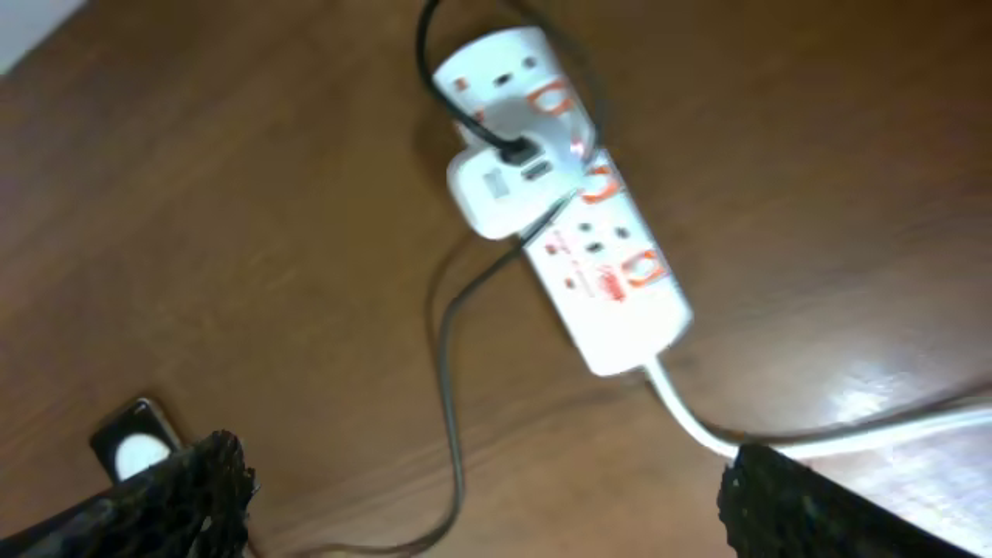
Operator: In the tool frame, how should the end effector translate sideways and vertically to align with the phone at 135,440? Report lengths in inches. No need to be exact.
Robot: left: 11, then down: 8
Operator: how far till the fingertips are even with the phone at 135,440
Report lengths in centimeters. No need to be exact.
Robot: 22
